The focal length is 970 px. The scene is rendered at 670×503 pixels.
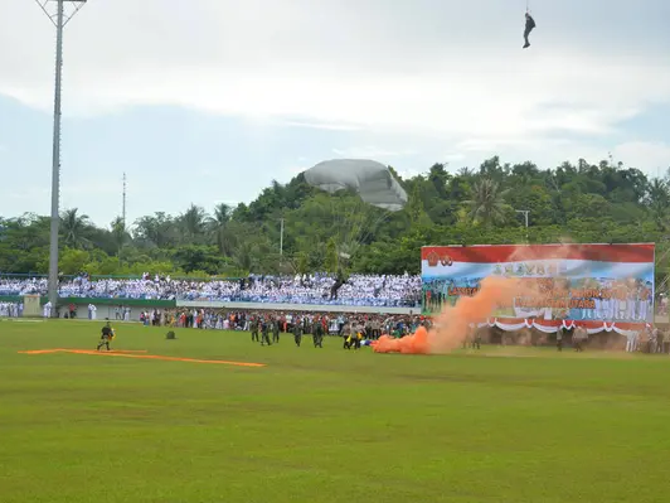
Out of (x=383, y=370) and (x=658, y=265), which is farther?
(x=658, y=265)

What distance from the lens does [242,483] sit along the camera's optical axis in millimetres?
14133

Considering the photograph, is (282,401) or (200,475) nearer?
(200,475)

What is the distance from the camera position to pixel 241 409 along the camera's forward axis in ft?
77.1

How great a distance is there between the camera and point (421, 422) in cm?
2141

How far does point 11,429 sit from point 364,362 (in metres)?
24.4

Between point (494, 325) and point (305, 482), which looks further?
point (494, 325)

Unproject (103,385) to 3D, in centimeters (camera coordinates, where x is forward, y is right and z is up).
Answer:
(2889, -689, -398)

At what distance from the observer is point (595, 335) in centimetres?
5506

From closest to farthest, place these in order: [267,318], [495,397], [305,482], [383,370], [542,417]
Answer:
[305,482] < [542,417] < [495,397] < [383,370] < [267,318]

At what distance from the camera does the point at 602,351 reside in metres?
53.9

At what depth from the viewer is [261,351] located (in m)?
49.6

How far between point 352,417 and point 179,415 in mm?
3920

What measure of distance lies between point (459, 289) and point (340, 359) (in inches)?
710

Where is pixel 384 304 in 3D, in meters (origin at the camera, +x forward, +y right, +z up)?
(72.75, 3.73, -3.97)

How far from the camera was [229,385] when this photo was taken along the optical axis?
3005 centimetres

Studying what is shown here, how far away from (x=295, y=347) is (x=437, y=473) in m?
39.0

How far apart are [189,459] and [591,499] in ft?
21.3

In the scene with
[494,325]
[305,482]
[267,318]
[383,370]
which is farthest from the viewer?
[267,318]

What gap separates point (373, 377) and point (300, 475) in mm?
19540

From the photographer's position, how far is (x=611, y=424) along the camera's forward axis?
71.4ft

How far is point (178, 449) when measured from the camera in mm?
17000

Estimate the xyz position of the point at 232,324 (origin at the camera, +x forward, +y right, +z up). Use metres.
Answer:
(79.12, -8.38, -5.97)
